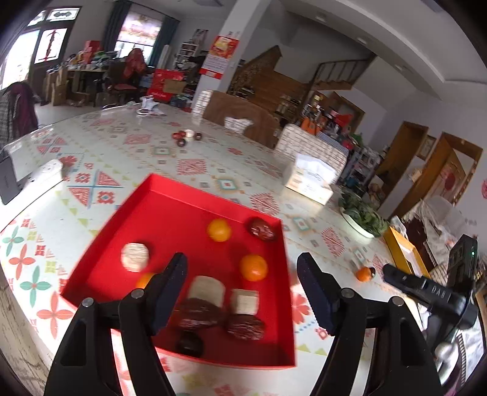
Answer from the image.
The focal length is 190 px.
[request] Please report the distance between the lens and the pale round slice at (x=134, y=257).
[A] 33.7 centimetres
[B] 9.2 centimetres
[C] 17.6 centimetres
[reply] C
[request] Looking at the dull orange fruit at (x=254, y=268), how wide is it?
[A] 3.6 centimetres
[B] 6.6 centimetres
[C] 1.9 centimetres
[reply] A
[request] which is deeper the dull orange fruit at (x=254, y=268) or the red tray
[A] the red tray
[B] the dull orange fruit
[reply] A
